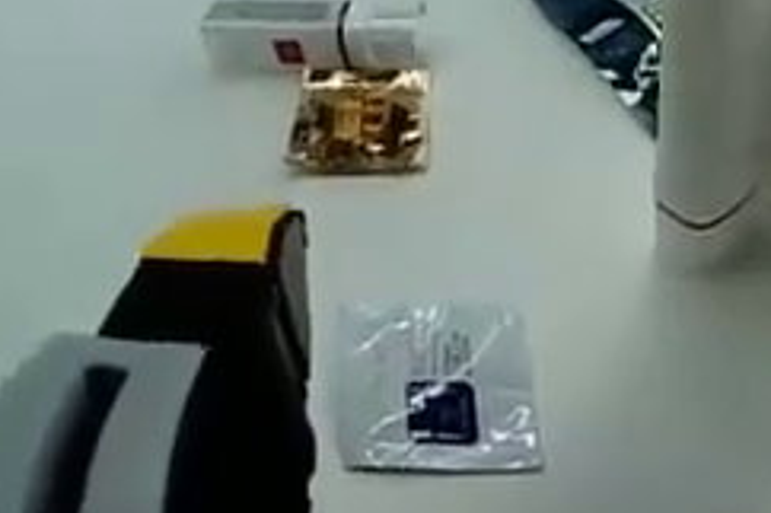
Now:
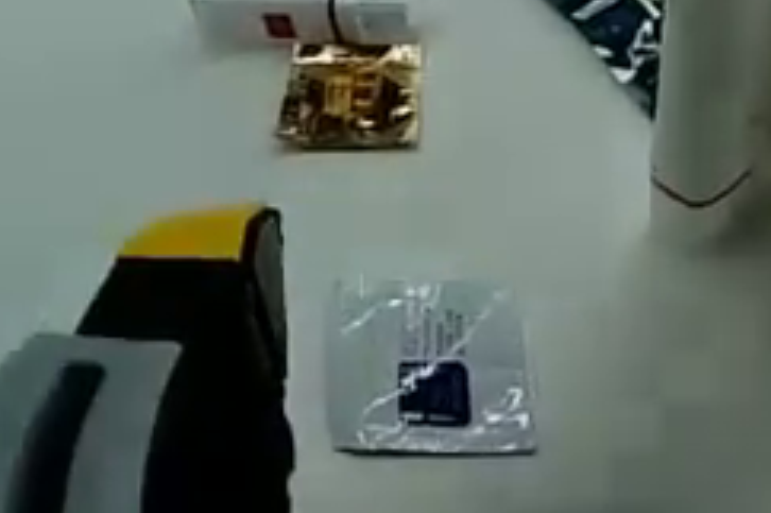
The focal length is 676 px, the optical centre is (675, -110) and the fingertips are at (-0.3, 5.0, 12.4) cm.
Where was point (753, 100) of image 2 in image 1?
[754, 124]
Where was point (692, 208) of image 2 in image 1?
[695, 231]
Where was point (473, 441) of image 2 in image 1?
[480, 459]
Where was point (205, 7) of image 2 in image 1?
[216, 33]
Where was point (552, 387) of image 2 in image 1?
[558, 406]
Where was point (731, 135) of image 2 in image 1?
[732, 159]
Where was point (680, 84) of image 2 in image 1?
[680, 109]
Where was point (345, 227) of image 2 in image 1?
[354, 250]
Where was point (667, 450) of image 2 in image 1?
[671, 466]
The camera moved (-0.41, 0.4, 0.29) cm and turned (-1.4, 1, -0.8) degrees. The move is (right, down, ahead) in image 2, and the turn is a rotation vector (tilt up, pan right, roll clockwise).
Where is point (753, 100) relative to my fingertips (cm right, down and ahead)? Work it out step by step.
In image 1: (754, 124)
Lens distortion: too large to triangulate
Depth ≈ 19.3 cm
Right of the camera ≈ 2.3 cm
Down from the camera ≈ 6.2 cm
Offset = (right, down, depth) − fingertips = (2.3, 6.2, 19.3) − (-0.3, 5.0, 12.4) = (2.6, 1.2, 6.9) cm
Between the fingers? no
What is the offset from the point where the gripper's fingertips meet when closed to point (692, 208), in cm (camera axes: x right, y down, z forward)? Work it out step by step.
In image 1: (695, 231)
Lens distortion: significant, but it mostly cancels in the depth
Corrected for the turn = (695, 231) rotated by (1.4, -1, 0.8) degrees = (678, 211)
Shift in x = 678 − 692 = -14 px
Pixels from centre = 678 − 675 = 3 px
Depth = (focal length × move right − pixels from centre × move ahead) / shift = (676 × (-0.41) − 3 × 0.29) / (-14) = (-277.16 − 0.87) / (-14) = -278.03 / (-14) = 19.9 cm
Right of the camera ≈ 0.6 cm
Down from the camera ≈ 10.1 cm
Offset = (right, down, depth) − fingertips = (0.6, 10.1, 19.9) − (-0.3, 5.0, 12.4) = (0.9, 5.1, 7.5) cm
Between the fingers? no
